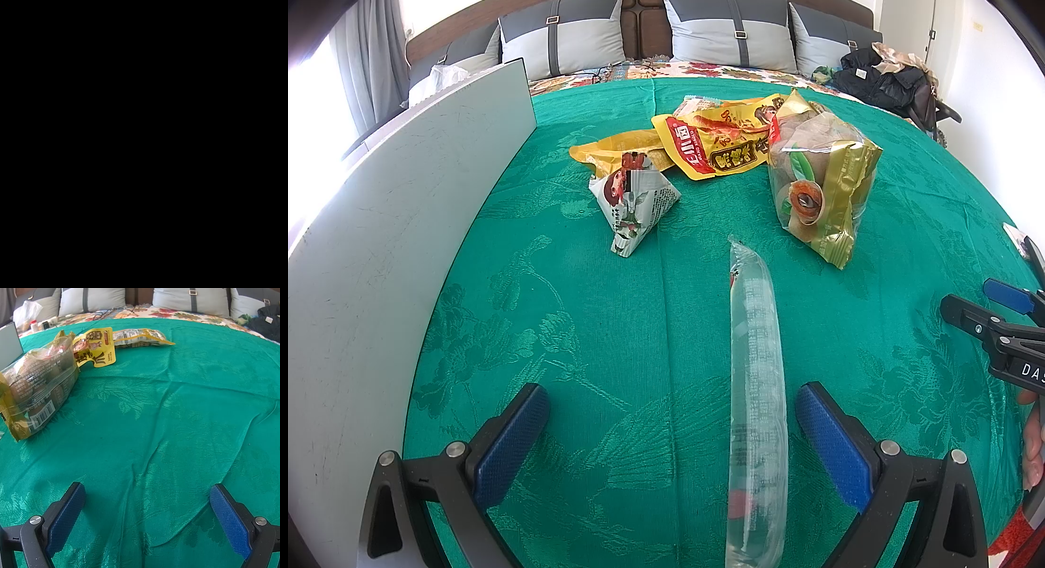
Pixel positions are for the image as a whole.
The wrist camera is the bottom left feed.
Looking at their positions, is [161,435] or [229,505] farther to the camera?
[161,435]

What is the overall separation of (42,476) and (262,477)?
0.614 ft

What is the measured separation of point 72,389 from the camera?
0.649 feet

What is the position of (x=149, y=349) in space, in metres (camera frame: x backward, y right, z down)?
(-0.267, 0.015, -0.133)

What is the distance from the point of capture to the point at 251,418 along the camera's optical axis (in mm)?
156

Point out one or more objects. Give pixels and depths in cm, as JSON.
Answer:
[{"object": "green cloth", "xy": [174, 410], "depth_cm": 16.5}]

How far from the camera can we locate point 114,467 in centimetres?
12.6

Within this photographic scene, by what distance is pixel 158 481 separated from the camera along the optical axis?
118 millimetres

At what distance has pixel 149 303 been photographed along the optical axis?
1.038 m

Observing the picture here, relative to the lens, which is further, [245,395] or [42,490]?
[245,395]

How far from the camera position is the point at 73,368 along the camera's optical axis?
180 mm

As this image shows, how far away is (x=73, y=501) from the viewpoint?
0.088m

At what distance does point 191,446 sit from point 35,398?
0.148 m

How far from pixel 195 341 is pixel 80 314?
1.117 m

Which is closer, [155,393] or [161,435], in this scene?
[161,435]

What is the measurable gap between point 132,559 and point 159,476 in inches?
2.48

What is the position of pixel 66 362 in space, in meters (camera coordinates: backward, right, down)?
(-0.161, -0.080, -0.071)

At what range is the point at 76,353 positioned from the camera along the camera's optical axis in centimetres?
21.9
